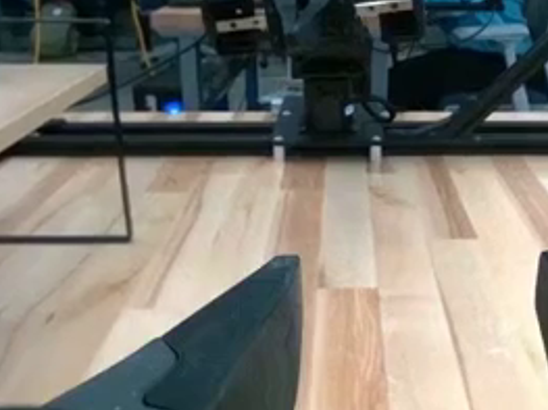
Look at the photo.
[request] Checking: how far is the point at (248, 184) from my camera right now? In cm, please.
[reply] 68.7 cm.
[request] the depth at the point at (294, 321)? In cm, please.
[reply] 9.7 cm.
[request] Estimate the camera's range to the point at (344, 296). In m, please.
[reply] 0.480 m.
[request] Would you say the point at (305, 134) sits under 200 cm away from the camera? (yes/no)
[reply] Yes.
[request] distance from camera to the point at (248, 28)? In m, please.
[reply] 0.590 m.
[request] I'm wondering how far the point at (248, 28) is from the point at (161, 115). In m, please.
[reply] 0.333 m.
